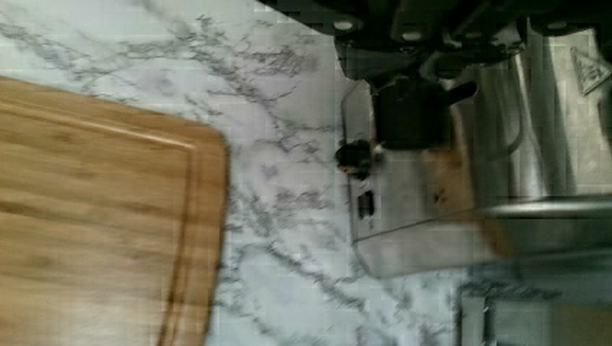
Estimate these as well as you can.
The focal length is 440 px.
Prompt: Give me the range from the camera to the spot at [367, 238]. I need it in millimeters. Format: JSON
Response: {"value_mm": 295}

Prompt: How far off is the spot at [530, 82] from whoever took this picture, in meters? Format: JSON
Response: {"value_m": 0.193}

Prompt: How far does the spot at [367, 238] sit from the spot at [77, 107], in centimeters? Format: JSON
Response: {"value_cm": 21.6}

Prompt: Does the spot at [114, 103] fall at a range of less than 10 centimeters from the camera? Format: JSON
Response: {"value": false}

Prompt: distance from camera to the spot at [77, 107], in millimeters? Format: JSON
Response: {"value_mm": 305}

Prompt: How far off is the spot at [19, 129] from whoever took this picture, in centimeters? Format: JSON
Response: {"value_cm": 29.3}

